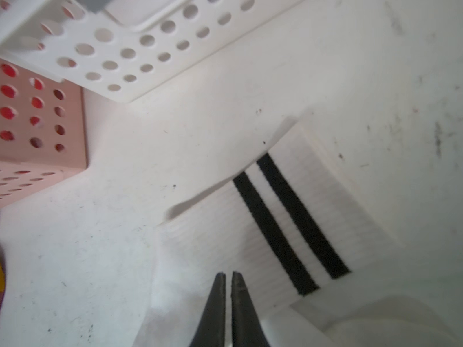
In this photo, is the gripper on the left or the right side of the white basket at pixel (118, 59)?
Right.

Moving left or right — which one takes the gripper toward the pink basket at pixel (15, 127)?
Left.

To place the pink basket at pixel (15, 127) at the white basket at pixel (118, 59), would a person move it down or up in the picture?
Up.

